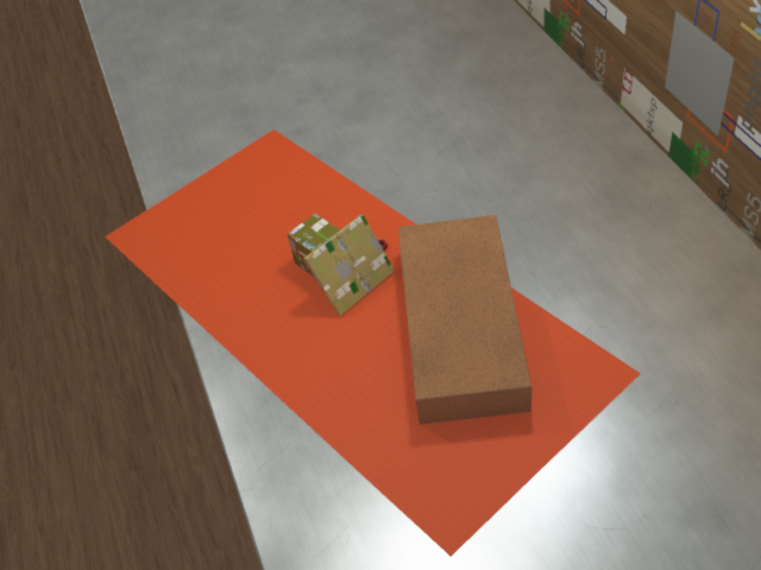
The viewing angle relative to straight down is 42°.
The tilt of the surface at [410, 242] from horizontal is 0°.
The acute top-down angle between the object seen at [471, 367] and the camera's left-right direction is 87°.
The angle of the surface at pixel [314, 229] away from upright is 90°.
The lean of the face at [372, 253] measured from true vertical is 32°.
